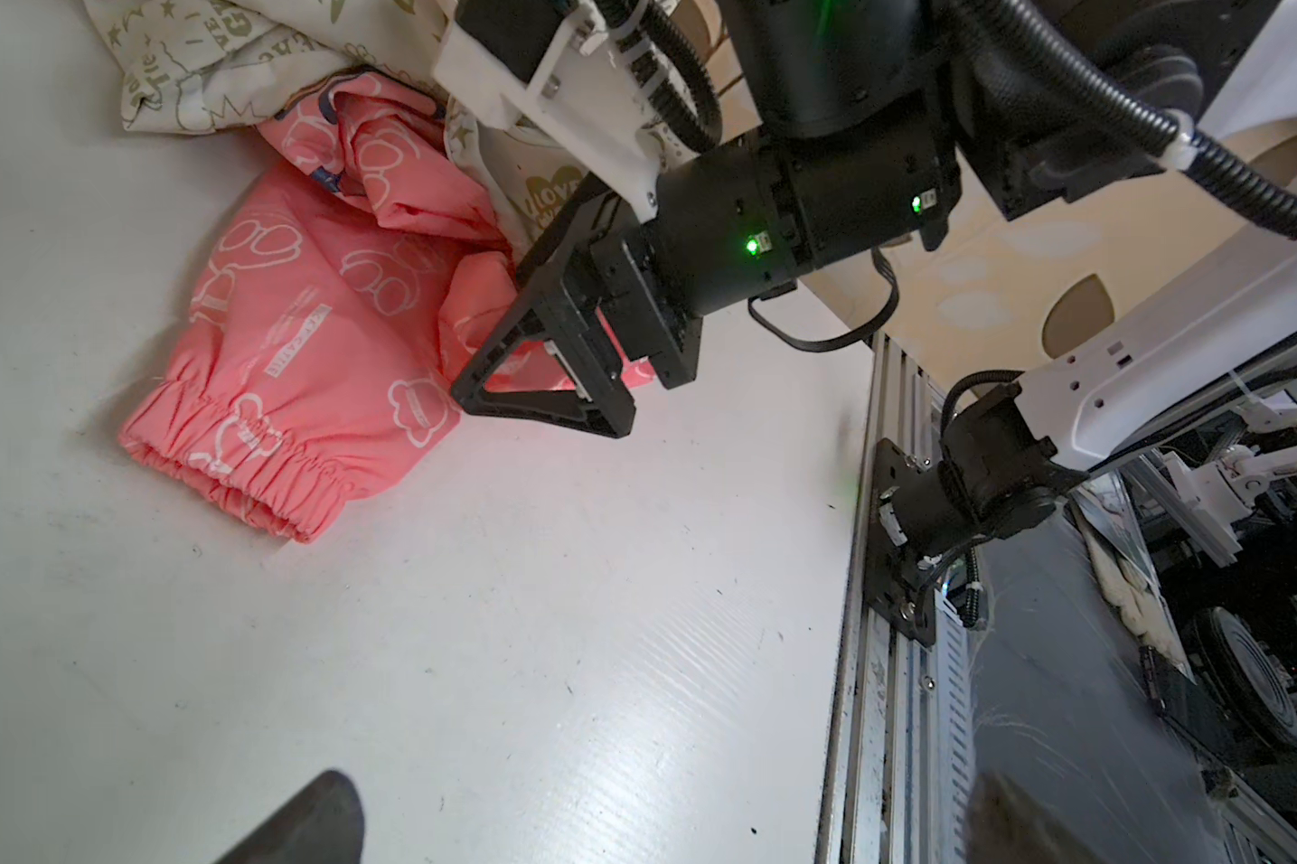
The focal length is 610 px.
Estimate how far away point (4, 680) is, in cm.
18.7
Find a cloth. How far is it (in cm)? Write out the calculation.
Pixel: (352, 296)
Opposite edges: (246, 521), (436, 104)
Size in the image = sqrt((436 - 246)**2 + (521 - 104)**2) = 458 px
Actual size ~ 21.3 cm
Depth = focal length * actual size / size in the image = 610 * 21.3 / 458 = 28.4 cm
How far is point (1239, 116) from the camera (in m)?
0.20
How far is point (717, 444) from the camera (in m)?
0.45
